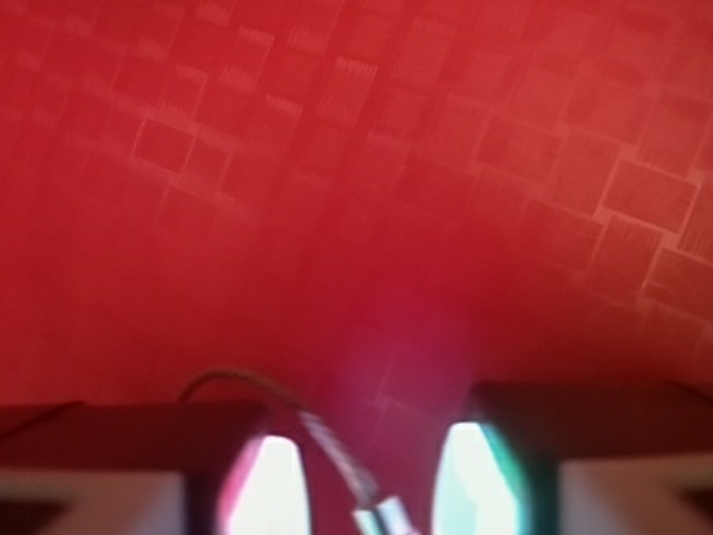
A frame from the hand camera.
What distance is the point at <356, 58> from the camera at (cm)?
7.4 cm
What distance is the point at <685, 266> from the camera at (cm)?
6.5 cm
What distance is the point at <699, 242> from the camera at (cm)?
6.5 cm
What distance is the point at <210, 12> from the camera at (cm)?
7.9 cm
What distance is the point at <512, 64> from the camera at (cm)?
6.9 cm
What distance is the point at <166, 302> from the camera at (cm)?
8.2 cm
